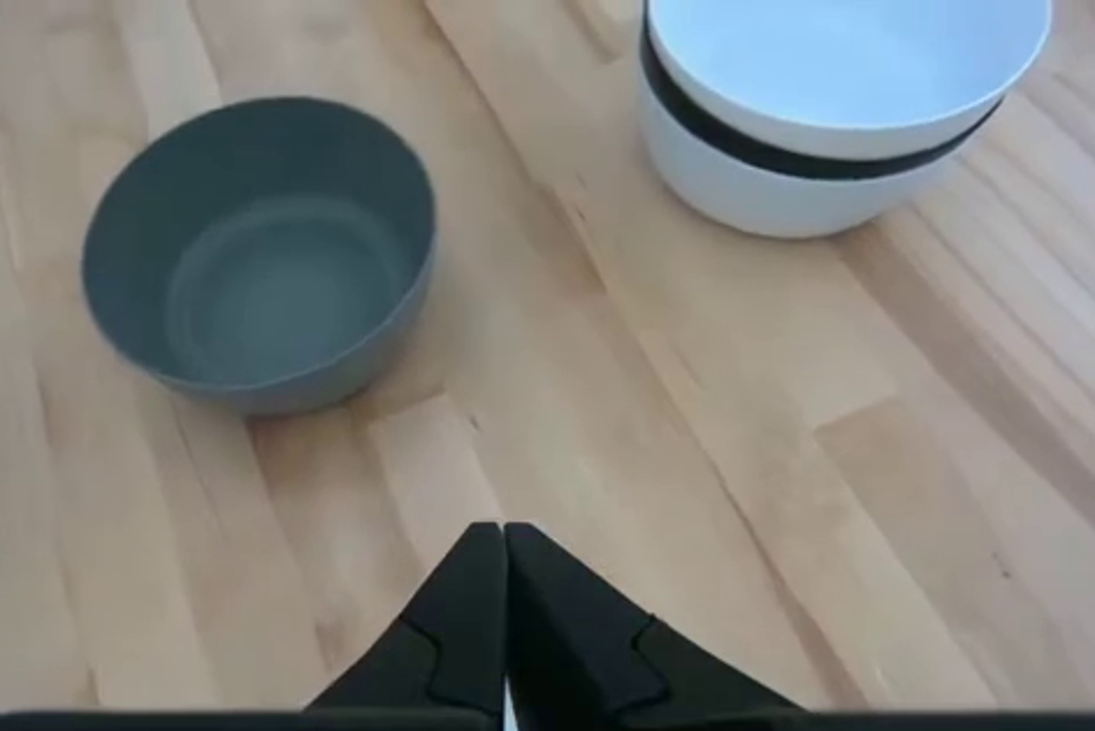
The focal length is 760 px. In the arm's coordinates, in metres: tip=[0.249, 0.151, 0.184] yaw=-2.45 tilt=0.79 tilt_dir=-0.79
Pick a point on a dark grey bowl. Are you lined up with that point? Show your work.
Dark grey bowl: pixel (263, 228)
Going straight down, the gripper lands at: (517, 685)
Gap right in the picture ≈ -0.125 m
Gap up in the picture ≈ 0.230 m
Picture right, in the arm's axes = (cos(yaw), sin(yaw)) = (cos(-2.45), sin(-2.45)) = (-0.770, -0.638)
Picture up, in the arm's axes = (-sin(yaw), cos(yaw)) = (0.638, -0.770)
Move = gap right × picture right + gap up × picture up = -0.125 × (-0.770, -0.638) + 0.230 × (0.638, -0.770) = (0.243, -0.097) m
Goal = tip + move = (0.249, 0.151) + (0.243, -0.097) = (0.492, 0.054) m
Length of the move = √(0.243² + (-0.097)²) = 0.262 m
Lined up (within 0.02 m)? 0.262 ≥ 0.02, so no
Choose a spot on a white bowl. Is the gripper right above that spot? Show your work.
White bowl: pixel (850, 80)
Going straight down, the gripper lands at: (517, 685)
Gap right in the picture ≈ 0.181 m
Gap up in the picture ≈ 0.289 m
Picture right, in the arm's axes = (cos(yaw), sin(yaw)) = (cos(-2.45), sin(-2.45)) = (-0.770, -0.638)
Picture up, in the arm's axes = (-sin(yaw), cos(yaw)) = (0.638, -0.770)
Move = gap right × picture right + gap up × picture up = 0.181 × (-0.770, -0.638) + 0.289 × (0.638, -0.770) = (0.045, -0.338) m
Goal = tip + move = (0.249, 0.151) + (0.045, -0.338) = (0.294, -0.187) m
Length of the move = √(0.045² + (-0.338)²) = 0.341 m
Lined up (within 0.02 m)? 0.341 ≥ 0.02, so no
